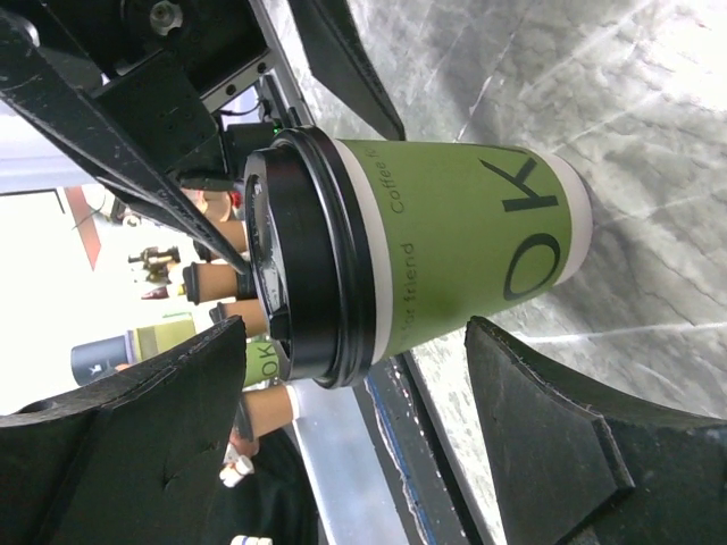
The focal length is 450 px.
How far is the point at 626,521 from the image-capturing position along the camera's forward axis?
61mm

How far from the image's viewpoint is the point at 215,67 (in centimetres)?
22.0

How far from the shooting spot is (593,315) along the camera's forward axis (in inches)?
7.08

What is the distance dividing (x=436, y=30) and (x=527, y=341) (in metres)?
0.17

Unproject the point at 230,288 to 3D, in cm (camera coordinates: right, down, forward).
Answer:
(-27.4, 3.7, 86.1)

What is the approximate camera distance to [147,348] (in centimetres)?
232.0

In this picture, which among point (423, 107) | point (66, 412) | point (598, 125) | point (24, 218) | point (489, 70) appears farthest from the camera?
point (24, 218)

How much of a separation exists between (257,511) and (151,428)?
1.00 meters

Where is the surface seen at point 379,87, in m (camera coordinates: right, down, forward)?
(0.003, -0.079, 0.193)

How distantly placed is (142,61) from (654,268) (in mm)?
216

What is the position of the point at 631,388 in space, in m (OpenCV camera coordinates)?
(0.099, 0.046, 0.170)

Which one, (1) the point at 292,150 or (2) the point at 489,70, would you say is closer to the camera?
(1) the point at 292,150

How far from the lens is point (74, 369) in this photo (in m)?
2.22

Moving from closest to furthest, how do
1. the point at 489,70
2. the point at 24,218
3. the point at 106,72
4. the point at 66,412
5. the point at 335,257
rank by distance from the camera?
the point at 66,412 → the point at 335,257 → the point at 106,72 → the point at 489,70 → the point at 24,218

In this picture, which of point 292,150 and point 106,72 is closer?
point 292,150

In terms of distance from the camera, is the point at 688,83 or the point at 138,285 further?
the point at 138,285

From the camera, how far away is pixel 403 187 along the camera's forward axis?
0.13m

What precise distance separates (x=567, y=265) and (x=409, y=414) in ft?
0.74

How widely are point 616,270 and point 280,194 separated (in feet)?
0.42

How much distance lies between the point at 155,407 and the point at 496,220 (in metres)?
0.11

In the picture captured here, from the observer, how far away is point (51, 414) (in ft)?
0.22

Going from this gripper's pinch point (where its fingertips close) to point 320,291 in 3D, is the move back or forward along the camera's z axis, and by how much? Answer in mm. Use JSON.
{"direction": "back", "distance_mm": 30}

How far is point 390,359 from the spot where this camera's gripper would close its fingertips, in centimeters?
23.4

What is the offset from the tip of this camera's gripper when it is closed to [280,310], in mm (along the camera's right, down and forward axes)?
(-21, -7, -23)

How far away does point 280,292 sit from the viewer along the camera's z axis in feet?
0.43

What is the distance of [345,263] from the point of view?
11.9 cm

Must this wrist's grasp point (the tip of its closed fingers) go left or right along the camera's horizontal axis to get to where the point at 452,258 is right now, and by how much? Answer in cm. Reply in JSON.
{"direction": "right", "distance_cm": 3.0}
